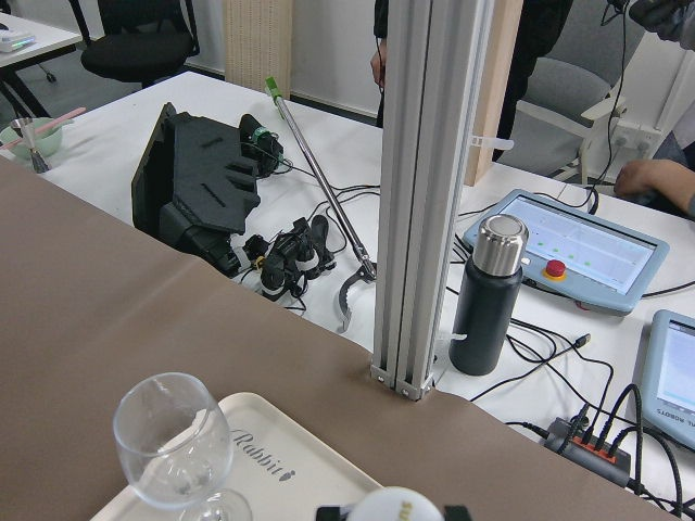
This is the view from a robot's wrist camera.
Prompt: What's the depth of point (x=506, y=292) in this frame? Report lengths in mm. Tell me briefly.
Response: Looking through the camera, point (x=506, y=292) is about 608 mm away.

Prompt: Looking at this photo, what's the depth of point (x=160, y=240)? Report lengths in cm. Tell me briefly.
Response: The z-distance from the camera to point (x=160, y=240) is 86.6 cm.

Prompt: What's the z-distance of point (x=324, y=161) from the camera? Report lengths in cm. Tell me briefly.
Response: In this image, the depth of point (x=324, y=161) is roughly 117.5 cm.

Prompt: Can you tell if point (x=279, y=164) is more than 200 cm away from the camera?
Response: Nope.

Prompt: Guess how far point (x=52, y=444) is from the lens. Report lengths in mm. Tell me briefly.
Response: From the lens, point (x=52, y=444) is about 532 mm away.

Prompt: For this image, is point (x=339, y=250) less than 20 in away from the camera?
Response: Nope.

